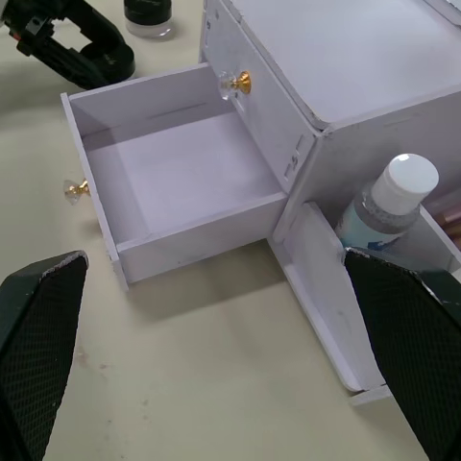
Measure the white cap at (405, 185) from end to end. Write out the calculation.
True span: about 2.1 cm
Edges: (386, 167), (421, 200)
Apparent span = sqrt((421 - 386)^2 + (200 - 167)^2) = 48 px
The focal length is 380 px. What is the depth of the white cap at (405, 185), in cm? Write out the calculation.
Depth = focal length * true span / apparent span = 380 * 2.1 / 48 = 16.6 cm
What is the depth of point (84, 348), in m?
0.240
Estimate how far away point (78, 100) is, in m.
0.284
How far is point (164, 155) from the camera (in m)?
0.305
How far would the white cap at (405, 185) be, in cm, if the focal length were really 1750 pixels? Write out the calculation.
Depth = focal length * true span / apparent span = 1750 * 2.1 / 48 = 76.6 cm
